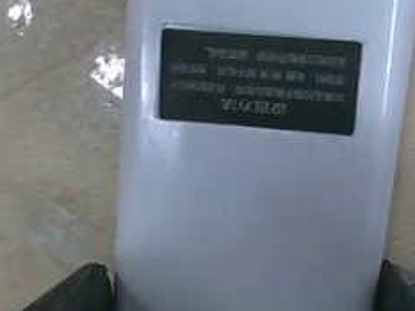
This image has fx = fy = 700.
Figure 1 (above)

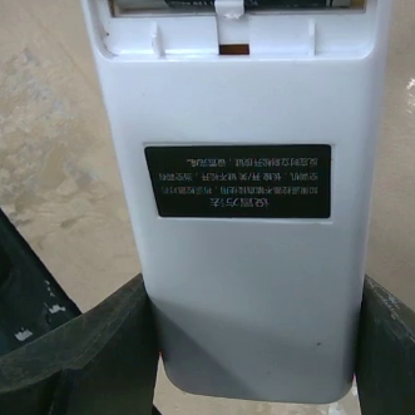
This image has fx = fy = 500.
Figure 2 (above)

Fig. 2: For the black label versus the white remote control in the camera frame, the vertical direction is down.
